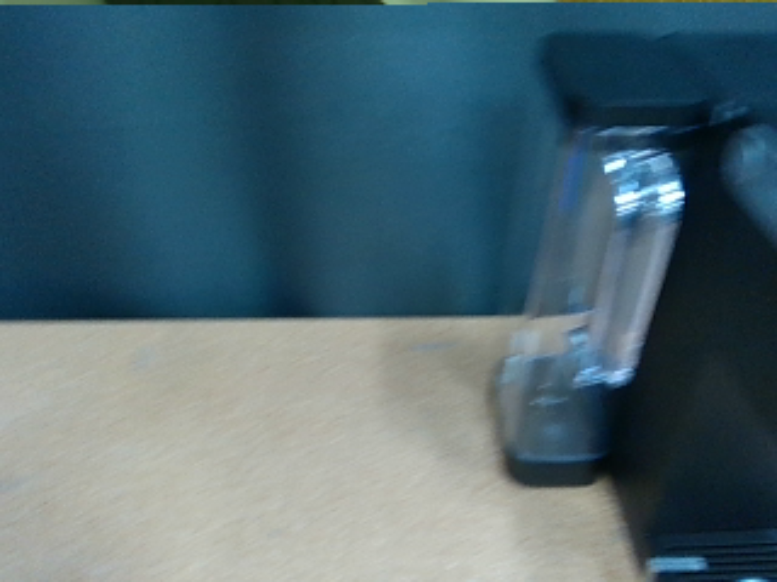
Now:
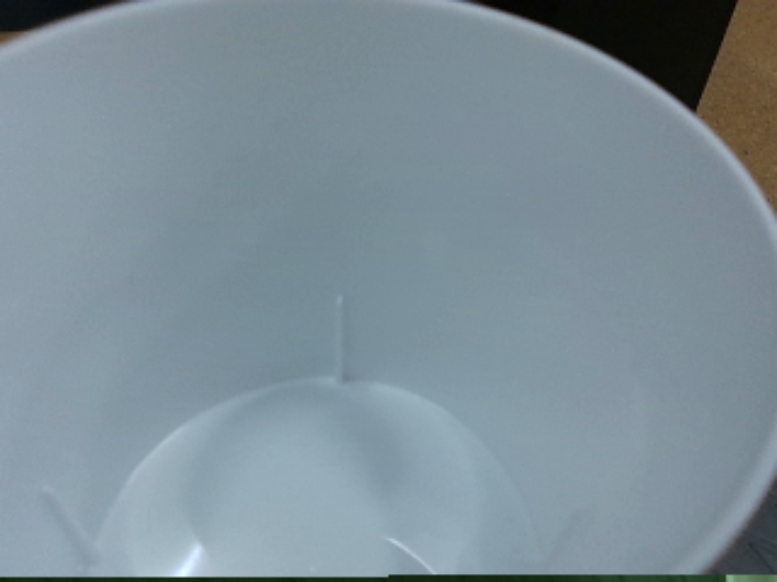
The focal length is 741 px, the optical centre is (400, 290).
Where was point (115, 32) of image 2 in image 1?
out of view
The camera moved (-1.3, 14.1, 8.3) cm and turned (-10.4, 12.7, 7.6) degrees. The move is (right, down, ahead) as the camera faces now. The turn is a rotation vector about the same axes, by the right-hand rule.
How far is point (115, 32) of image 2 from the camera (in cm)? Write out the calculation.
Same point in image 1: out of view, so can't triangulate
Estimated depth ≈ 7.4 cm
